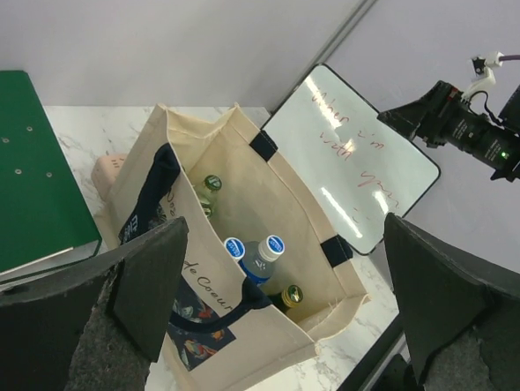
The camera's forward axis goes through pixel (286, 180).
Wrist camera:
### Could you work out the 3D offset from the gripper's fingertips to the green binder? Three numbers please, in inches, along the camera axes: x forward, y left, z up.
11.5, 12.1, -1.7

